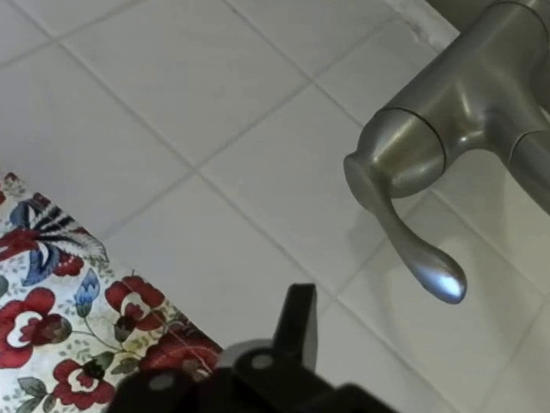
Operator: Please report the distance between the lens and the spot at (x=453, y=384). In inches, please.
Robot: 12.7 inches
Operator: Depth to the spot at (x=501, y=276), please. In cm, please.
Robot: 36.0 centimetres
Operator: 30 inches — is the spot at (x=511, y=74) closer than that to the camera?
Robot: yes
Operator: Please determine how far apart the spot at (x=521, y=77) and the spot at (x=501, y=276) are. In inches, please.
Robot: 5.2 inches
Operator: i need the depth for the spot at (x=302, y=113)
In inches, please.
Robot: 14.9 inches
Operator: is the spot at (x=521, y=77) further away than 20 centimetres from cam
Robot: yes
